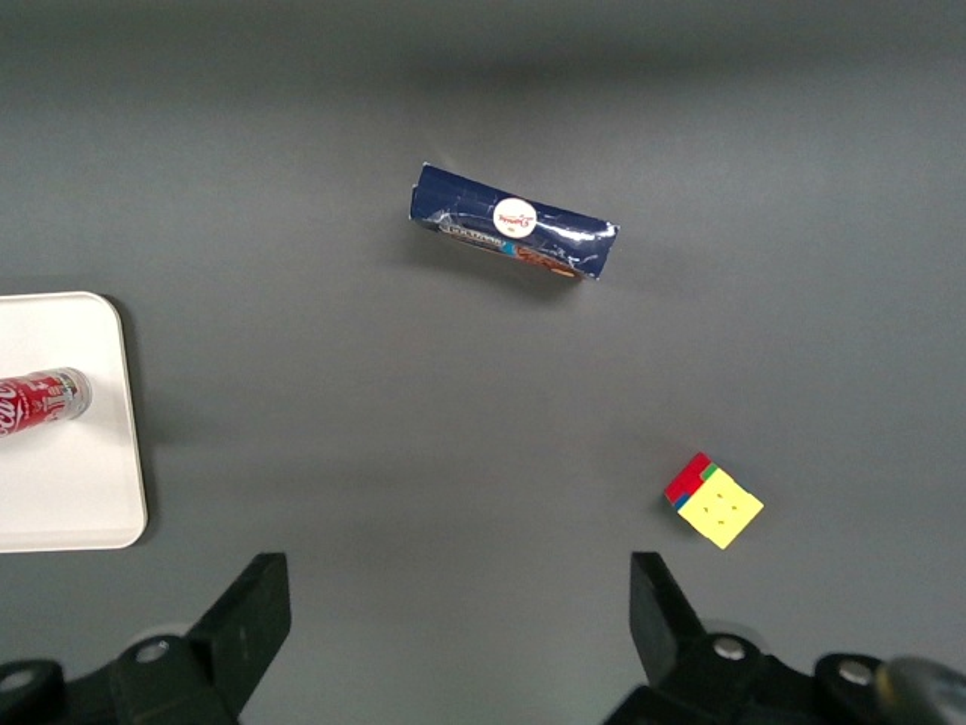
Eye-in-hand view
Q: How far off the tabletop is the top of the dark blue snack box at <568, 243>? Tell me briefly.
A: Its top is 127 millimeters up.
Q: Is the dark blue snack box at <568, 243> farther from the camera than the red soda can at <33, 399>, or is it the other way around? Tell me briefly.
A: The red soda can is farther.
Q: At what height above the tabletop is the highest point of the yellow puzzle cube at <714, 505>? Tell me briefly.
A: It reaches 56 millimeters.
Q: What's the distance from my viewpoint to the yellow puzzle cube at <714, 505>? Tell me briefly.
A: Roughly 526 millimeters.
